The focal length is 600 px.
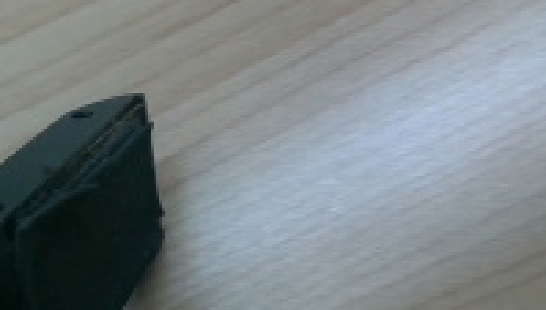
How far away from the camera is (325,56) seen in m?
0.12

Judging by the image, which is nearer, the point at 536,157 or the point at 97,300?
the point at 97,300

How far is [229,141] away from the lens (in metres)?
0.11

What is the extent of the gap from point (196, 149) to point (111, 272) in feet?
0.11

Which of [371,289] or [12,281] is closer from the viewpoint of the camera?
[12,281]

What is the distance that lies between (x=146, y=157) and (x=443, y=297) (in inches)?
2.05

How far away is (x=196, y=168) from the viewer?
108 mm

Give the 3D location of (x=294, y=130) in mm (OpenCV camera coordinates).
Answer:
(4, -5, 110)

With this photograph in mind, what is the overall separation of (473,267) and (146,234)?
0.174ft

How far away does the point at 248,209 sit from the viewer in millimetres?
105

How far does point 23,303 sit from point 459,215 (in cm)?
6.7

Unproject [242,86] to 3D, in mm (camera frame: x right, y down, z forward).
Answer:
(-5, -13, 114)

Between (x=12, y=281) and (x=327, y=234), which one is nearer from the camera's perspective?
(x=12, y=281)

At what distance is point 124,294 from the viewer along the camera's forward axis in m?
0.09

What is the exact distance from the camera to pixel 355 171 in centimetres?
10.6

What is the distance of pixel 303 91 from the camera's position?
4.42 inches

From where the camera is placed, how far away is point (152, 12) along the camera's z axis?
0.12 metres

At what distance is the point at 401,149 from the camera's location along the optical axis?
0.349 ft

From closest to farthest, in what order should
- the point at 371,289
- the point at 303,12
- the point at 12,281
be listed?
the point at 12,281 → the point at 371,289 → the point at 303,12

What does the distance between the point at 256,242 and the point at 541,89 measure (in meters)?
0.06

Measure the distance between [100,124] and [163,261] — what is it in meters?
0.03

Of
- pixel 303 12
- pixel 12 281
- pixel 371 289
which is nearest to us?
pixel 12 281

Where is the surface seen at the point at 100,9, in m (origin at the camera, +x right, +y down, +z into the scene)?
(-0.033, -0.029, 0.122)
